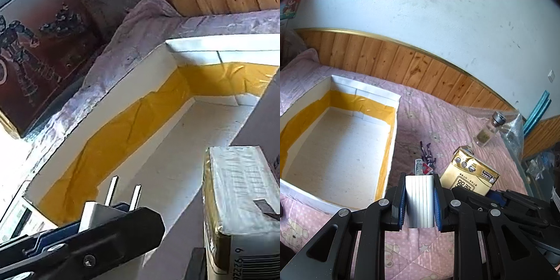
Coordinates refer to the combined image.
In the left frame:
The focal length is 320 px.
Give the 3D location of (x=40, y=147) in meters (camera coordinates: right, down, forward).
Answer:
(-0.240, 0.012, 0.742)

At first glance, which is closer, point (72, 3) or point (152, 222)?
point (152, 222)

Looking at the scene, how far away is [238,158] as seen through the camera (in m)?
0.110

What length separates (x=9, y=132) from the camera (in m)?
0.882

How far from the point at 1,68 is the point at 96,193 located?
57.8 centimetres

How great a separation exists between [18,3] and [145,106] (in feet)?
2.084

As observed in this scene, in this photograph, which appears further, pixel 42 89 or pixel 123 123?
pixel 42 89

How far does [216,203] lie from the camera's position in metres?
0.087

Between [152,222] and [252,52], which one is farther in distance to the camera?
[252,52]

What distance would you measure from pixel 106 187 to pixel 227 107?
0.702 ft

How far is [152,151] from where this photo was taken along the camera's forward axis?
0.486 m

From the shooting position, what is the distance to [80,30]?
100.7 centimetres

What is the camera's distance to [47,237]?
153 millimetres

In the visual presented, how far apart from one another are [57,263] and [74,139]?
0.306m

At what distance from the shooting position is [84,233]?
0.414ft

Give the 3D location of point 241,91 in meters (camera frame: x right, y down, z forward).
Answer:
(0.142, -0.070, 0.437)

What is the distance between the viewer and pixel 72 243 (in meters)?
0.121

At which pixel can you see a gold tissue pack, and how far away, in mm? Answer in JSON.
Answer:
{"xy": [244, 238], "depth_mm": 74}
